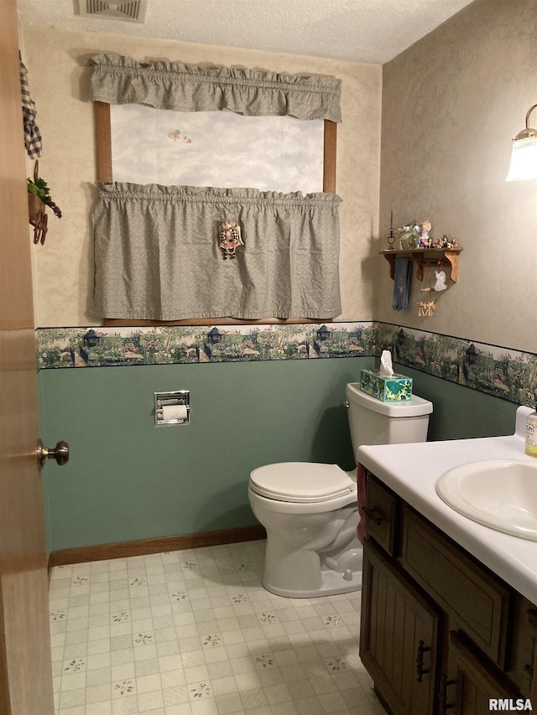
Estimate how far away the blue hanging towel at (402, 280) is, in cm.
267.4
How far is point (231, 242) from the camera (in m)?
2.721
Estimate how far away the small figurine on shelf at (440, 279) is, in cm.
240.6
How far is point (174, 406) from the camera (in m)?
2.807
